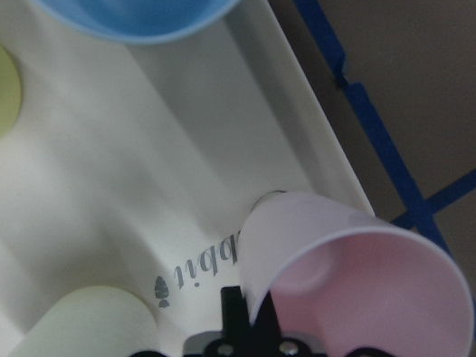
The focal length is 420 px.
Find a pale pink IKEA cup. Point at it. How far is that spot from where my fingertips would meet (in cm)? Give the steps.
Where the fingertips would meet: pixel (245, 313), depth ~ 16.0 cm
Pale pink IKEA cup: pixel (353, 281), depth ~ 20.0 cm
Forward = object depth - fingertip depth = 20.0 - 16.0 = 4.0 cm
Right of the fingertips ~ 5.5 cm
Down from the fingertips ~ -0.1 cm
Straight-line distance = sqrt(forward**2 + right**2 + down**2) = sqrt(4.0**2 + 5.5**2 + (-0.1)**2) = 6.8 cm
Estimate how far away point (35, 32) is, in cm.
18.5
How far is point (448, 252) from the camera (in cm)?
23.0
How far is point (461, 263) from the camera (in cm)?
23.2
